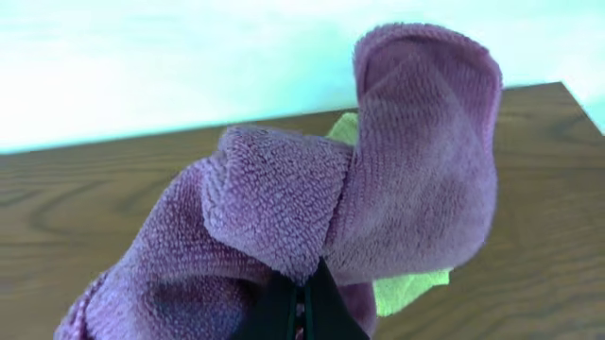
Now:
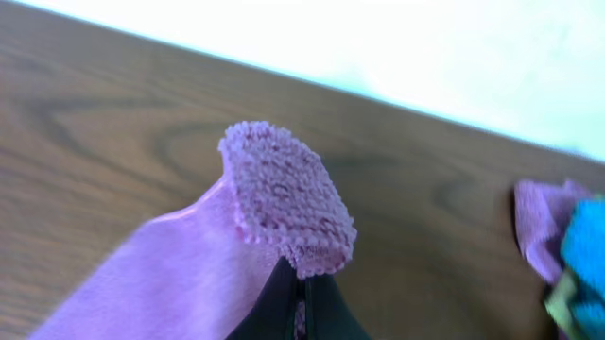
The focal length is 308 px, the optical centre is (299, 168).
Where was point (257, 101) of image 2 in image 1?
[97, 168]
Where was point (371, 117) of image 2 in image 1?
[175, 147]
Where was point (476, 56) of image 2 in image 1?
[217, 84]
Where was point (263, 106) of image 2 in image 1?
[101, 170]
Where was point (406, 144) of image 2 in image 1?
[201, 156]
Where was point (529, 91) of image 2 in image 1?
[269, 88]
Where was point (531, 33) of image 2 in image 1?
[233, 61]
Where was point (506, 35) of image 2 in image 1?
[221, 68]
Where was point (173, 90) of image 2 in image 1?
[40, 184]
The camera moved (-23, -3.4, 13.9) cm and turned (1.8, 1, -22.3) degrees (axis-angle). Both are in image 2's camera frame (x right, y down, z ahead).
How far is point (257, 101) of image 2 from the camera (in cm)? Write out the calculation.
Match in image 1: (97, 168)
Lens distortion: small
Without the rotation = (97, 168) rotated by (-1.8, -1, 22.3) degrees = (104, 99)
Parallax in x = 104 - 257 = -153 px
Pixels from centre = 104 - 299 = -195 px
Depth = (focal length · move right - pixels from centre · move ahead) / parallax = (308 · (-23) - (-195) · 13.9) / (-153) = (-7084 - (-2710.5)) / (-153) = -4373.5 / (-153) = 28.6 cm
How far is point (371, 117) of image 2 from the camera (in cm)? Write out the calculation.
Match in image 1: (175, 147)
Lens distortion: small
Without the rotation = (175, 147) rotated by (-1.8, -1, 22.3) degrees = (185, 110)
Parallax in x = 185 - 371 = -186 px
Pixels from centre = 185 - 299 = -114 px
Depth = (focal length · move right - pixels from centre · move ahead) / parallax = (308 · (-23) - (-114) · 13.9) / (-186) = (-7084 - (-1584.6)) / (-186) = -5499.4 / (-186) = 29.6 cm
